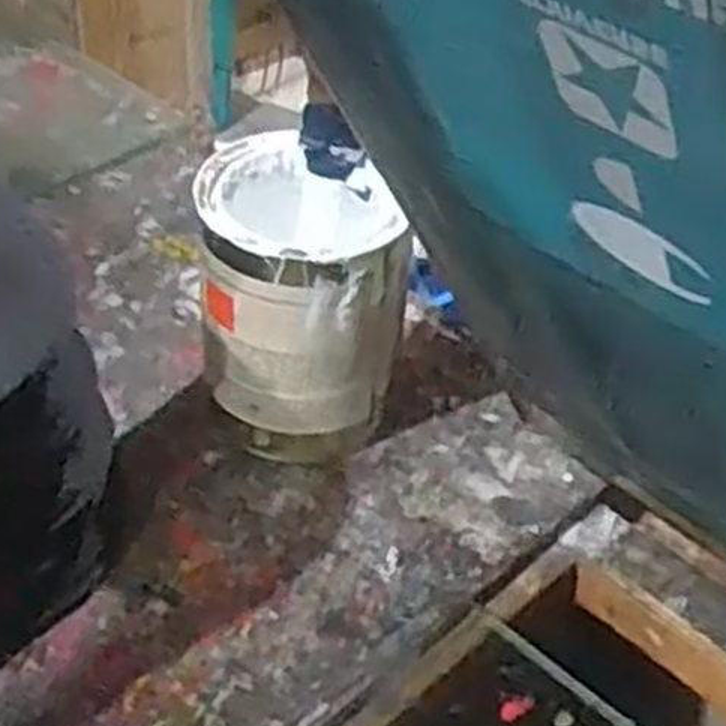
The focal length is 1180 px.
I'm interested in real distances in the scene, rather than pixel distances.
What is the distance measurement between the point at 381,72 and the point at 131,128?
0.575 metres

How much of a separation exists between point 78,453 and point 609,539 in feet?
0.929

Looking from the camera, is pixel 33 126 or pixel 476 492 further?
pixel 33 126

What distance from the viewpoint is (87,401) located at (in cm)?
51.1

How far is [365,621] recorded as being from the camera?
565 mm

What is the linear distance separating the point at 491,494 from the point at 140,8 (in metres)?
0.542

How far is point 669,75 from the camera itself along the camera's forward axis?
21.5cm

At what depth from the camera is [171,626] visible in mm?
559

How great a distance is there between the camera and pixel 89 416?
1.693 feet

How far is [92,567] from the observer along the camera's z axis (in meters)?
0.570

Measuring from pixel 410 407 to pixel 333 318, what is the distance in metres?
0.122

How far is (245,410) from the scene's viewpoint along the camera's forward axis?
2.045 ft

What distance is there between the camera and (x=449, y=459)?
64.6 centimetres

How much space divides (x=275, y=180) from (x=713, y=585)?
12.13 inches

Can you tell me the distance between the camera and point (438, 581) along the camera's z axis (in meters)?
0.583

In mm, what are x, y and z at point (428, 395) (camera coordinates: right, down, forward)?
(38, 19, 683)

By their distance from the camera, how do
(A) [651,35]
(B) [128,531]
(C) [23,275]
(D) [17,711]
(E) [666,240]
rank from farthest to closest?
(B) [128,531] > (D) [17,711] > (C) [23,275] > (E) [666,240] > (A) [651,35]

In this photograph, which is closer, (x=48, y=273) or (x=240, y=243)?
(x=48, y=273)

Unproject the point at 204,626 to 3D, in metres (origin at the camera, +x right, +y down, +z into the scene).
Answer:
(-0.075, 0.125, 0.560)

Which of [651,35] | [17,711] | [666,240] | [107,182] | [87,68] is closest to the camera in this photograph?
[651,35]

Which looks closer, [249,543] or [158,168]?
[249,543]

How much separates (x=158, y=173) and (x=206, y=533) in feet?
1.053

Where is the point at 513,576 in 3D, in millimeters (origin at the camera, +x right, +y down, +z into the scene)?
(77, 109, 599)
